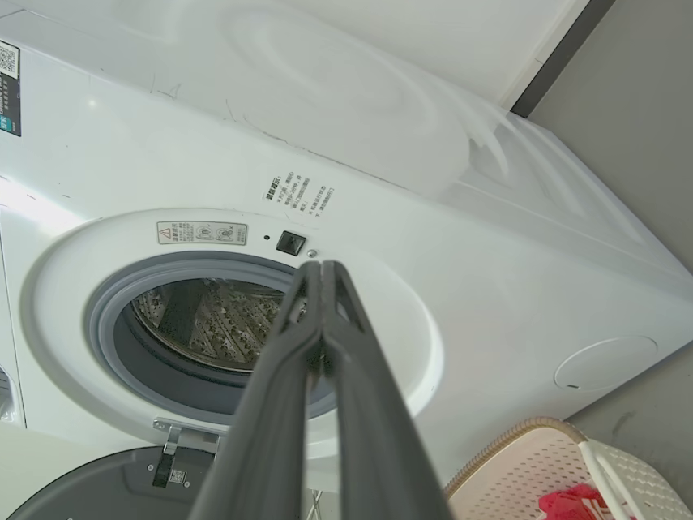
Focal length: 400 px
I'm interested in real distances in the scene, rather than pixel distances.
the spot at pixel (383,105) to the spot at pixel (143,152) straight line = 0.280 meters
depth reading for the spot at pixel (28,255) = 0.343 meters
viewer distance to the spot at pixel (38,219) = 0.315 meters
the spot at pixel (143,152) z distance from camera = 0.279 meters
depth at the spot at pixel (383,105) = 0.458 meters
